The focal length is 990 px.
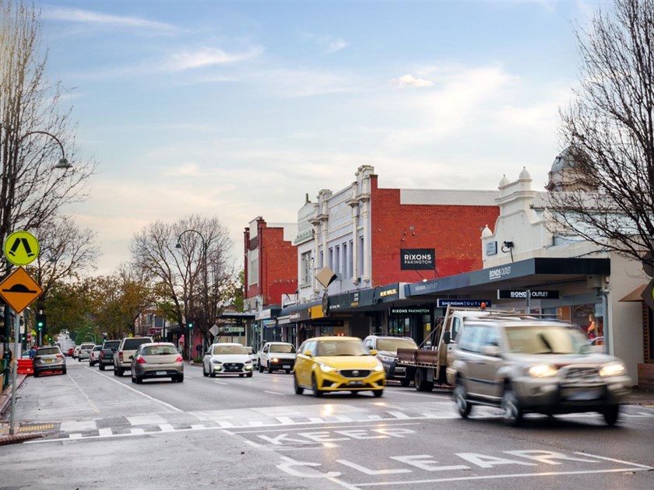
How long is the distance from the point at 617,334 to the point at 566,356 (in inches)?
597

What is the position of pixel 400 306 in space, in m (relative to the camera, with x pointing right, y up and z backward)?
(3.81, -3.16, -51.22)

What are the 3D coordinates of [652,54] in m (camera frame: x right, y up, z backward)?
(7.75, 4.54, -23.52)

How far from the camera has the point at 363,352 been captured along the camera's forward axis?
1024 inches

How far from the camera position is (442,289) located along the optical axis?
129 ft

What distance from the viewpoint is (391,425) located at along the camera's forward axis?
54.6ft

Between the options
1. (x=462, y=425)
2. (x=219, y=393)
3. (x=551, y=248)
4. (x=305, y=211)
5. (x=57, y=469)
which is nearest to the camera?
(x=57, y=469)

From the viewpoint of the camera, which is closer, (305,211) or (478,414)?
(478,414)

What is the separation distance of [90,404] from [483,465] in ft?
53.2

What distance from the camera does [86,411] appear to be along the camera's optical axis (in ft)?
74.4

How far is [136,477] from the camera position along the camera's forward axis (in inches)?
446

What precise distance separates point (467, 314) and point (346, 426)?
9.71 meters

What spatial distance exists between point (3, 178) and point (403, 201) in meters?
34.4

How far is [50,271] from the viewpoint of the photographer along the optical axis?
3027 inches

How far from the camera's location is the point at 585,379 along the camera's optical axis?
1537 cm

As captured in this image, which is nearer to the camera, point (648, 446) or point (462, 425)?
point (648, 446)

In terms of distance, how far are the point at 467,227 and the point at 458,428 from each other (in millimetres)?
41780

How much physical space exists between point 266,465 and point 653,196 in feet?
47.1

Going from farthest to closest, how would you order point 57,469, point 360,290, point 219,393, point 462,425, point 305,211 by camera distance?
point 305,211
point 360,290
point 219,393
point 462,425
point 57,469

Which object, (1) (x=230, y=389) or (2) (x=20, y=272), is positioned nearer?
(2) (x=20, y=272)

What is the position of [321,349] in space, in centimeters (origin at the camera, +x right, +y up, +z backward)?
(-15, -274, -2592)

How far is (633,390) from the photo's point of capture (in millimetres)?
29016

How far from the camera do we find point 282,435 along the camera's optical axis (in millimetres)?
15352
